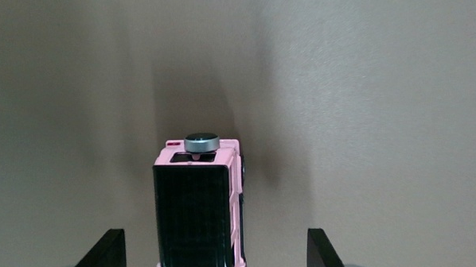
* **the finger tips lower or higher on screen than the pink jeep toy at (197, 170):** lower
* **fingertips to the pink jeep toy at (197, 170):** 3.6 cm
